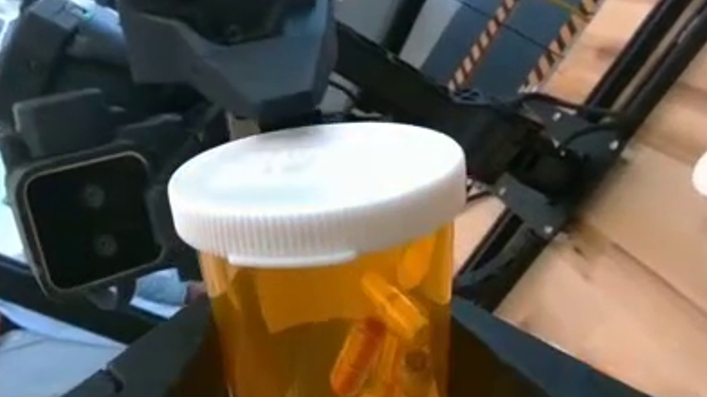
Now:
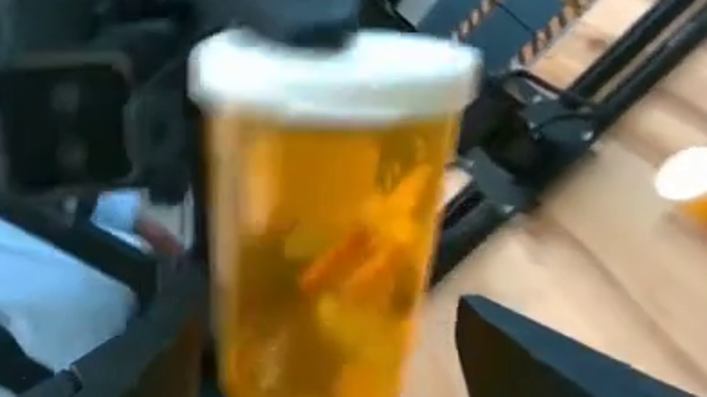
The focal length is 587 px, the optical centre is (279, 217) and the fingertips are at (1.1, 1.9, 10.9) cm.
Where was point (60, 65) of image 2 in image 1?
[84, 166]
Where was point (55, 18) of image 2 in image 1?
[74, 127]
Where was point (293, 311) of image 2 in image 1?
out of view
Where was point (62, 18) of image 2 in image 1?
[80, 126]
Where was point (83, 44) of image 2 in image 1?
[102, 146]
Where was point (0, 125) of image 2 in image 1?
[35, 231]
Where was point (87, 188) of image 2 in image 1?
[120, 277]
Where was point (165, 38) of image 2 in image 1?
[171, 129]
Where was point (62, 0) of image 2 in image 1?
[78, 110]
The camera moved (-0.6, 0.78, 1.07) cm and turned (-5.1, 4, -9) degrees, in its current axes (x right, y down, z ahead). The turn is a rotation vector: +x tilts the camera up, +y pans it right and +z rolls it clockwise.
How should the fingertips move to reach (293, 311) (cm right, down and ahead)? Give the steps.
In image 1: out of view, so can't triangulate
Depth ≈ 9.7 cm
Right of the camera = (x - centre x) × depth / focal length = (293 - 279) × 9.7 / 587 = 0.2 cm
Down from the camera = (y - centre y) × depth / focal length = (311 - 217) × 9.7 / 587 = 1.6 cm
From the fingertips = (right, down, depth) - fingertips = (0.2, 1.6, 9.7) - (1.1, 1.9, 10.9) = (-0.9, -0.3, -1.2) cm
Between the fingers? yes
